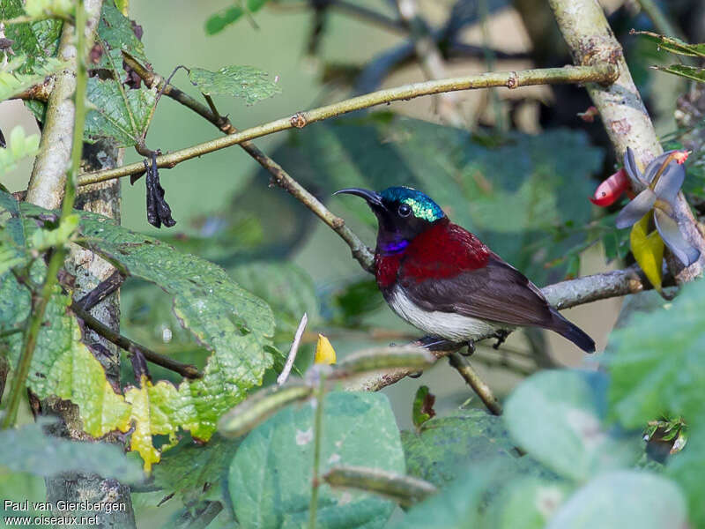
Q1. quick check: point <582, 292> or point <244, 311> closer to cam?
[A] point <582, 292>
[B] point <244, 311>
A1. [B]

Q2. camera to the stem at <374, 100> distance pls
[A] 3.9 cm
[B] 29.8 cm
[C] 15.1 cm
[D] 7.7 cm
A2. [B]

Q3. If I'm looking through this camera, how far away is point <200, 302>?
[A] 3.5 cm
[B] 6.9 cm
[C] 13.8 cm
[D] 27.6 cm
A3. [D]

